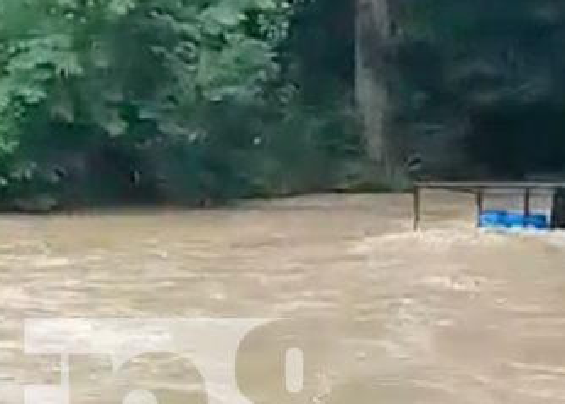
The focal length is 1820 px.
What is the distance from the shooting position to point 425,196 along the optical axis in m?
26.2

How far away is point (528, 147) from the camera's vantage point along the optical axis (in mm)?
32150

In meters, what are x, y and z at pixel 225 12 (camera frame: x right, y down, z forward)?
(-0.82, -2.73, 26.30)

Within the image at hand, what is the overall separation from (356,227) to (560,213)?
2833 mm

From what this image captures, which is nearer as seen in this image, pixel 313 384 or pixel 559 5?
pixel 313 384

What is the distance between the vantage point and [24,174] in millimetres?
24611

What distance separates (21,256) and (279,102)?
34.6 feet

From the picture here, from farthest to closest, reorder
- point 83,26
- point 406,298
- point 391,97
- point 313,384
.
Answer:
point 391,97 > point 83,26 > point 406,298 > point 313,384

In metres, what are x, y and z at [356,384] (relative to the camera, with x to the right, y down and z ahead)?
(0.43, 1.08, 10.70)

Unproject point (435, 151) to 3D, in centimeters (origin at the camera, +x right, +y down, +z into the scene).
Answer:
(257, -85, 3052)

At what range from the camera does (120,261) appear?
17.6 metres

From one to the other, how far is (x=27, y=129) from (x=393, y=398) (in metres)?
15.1

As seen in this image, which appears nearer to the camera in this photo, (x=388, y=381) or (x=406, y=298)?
(x=388, y=381)

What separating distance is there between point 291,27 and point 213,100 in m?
4.64

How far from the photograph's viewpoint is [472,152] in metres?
31.4

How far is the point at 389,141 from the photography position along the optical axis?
29418 millimetres

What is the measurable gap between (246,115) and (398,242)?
8120 millimetres

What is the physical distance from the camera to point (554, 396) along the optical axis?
406 inches

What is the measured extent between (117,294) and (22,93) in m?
10.0

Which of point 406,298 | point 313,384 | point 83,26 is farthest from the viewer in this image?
point 83,26

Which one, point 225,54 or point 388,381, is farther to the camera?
point 225,54

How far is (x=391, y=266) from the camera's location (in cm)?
1691

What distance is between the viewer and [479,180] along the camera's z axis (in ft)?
98.2
